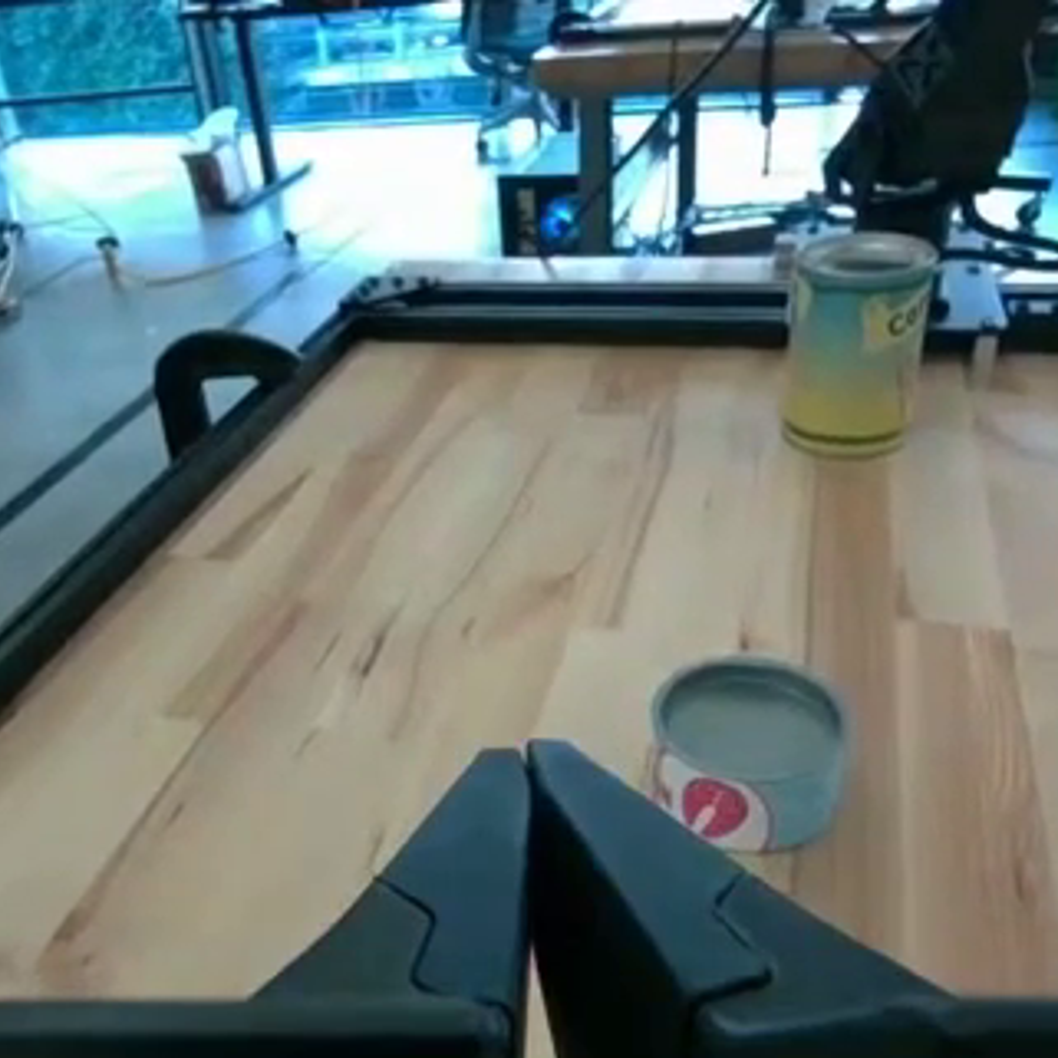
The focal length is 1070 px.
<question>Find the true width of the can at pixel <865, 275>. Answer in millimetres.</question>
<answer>63 millimeters.</answer>
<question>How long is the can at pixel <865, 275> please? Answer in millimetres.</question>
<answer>115 millimeters.</answer>
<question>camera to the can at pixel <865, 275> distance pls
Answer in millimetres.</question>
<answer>518 millimeters.</answer>
